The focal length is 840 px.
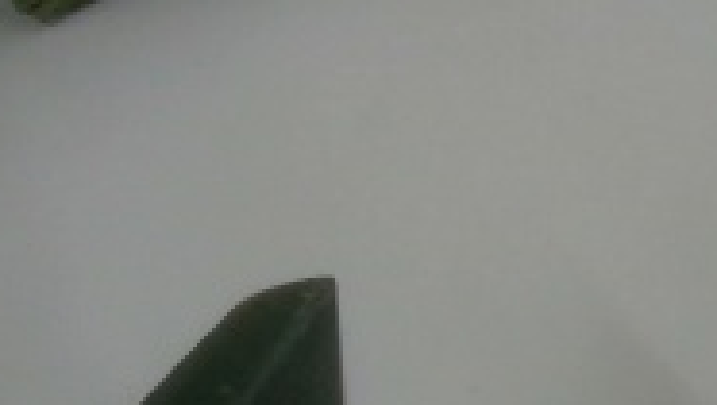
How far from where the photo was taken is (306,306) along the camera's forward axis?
0.10 m

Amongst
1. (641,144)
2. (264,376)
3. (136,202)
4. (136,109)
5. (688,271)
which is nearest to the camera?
(264,376)

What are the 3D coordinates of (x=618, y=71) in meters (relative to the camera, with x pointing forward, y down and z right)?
(0.244, -0.039, 0.077)

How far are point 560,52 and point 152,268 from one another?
5.33 inches

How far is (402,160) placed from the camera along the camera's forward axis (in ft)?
0.81

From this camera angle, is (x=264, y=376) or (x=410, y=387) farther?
(x=410, y=387)

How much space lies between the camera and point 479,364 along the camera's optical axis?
0.649 feet

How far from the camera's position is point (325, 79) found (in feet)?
0.92

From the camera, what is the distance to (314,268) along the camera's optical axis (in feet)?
0.76

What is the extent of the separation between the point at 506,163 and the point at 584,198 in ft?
0.09

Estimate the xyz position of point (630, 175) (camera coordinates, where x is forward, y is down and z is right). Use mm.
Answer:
(219, -8, 73)

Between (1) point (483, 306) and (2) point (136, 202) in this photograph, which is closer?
(1) point (483, 306)

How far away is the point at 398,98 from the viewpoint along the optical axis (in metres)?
0.26

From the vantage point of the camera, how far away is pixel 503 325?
203 mm

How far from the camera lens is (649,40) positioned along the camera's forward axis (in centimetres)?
24.8

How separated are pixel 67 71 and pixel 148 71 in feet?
0.10

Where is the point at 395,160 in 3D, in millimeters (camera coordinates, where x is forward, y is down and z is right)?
(249, -12, 12)

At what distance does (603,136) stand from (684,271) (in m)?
0.05

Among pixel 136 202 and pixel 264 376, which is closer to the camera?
pixel 264 376

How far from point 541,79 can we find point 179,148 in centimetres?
11.4

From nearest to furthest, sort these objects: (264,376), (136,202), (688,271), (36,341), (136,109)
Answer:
1. (264,376)
2. (688,271)
3. (36,341)
4. (136,202)
5. (136,109)

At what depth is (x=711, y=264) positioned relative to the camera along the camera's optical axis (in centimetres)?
19.5

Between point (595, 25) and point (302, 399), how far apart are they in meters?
0.20
